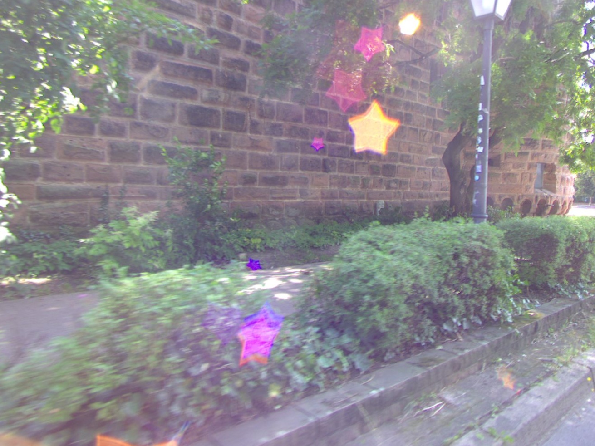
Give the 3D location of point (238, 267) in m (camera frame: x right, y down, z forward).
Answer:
(-0.93, 0.67, 7.07)

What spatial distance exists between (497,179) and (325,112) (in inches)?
342

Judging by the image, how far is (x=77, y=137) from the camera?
7.74 metres

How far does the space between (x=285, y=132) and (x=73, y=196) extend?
520 centimetres

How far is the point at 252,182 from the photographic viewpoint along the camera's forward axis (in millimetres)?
10484

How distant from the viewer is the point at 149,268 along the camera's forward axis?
6370 mm

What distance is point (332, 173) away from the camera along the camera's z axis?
12.3 metres

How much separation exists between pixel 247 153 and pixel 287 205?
1.74 meters

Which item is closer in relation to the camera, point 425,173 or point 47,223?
point 47,223

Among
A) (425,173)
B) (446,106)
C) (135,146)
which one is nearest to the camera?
(446,106)

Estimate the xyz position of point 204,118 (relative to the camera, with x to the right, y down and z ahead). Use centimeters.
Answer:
(-197, -214, 942)

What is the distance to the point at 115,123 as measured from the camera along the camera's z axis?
321 inches

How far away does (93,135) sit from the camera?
7.92 metres

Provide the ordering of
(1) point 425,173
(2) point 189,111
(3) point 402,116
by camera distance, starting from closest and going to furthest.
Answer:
(2) point 189,111 → (3) point 402,116 → (1) point 425,173

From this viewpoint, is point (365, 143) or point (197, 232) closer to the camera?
point (197, 232)

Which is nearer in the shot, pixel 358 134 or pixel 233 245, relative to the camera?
pixel 233 245

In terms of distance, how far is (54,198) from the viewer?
7532 mm

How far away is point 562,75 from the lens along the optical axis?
625cm

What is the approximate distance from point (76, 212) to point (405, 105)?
10479 mm

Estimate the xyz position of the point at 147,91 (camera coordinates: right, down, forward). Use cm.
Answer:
(-291, -245, 855)

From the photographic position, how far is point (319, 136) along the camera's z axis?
12.0 metres

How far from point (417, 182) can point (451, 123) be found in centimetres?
911

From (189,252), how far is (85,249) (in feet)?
5.27
